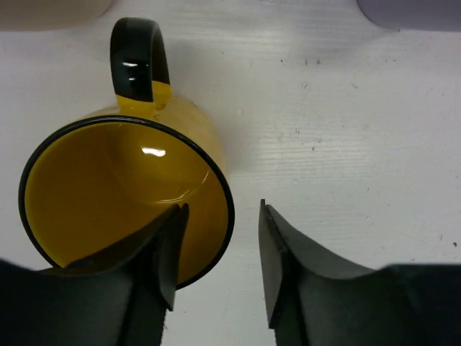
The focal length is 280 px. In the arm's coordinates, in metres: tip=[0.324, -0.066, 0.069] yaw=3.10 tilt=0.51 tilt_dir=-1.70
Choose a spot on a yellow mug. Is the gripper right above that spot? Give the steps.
Yellow mug: at (145, 155)
Spot straight below the gripper: (219, 221)
Error right in the picture ≈ -0.048 m
Error up in the picture ≈ 0.022 m
Picture right, in the arm's axes = (cos(yaw), sin(yaw)) = (cos(3.10), sin(3.10)) = (-0.999, 0.042)
Picture up, in the arm's axes = (-sin(yaw), cos(yaw)) = (-0.042, -0.999)
Move = error right × picture right + error up × picture up = -0.048 × (-0.999, 0.042) + 0.022 × (-0.042, -0.999) = (0.047, -0.024) m
Target = tip + move = (0.324, -0.066) + (0.047, -0.024) = (0.371, -0.090) m
Distance to move = √(0.047² + (-0.024)²) = 0.053 m
Lined up (within 0.02 m)? 0.053 ≥ 0.02, so no
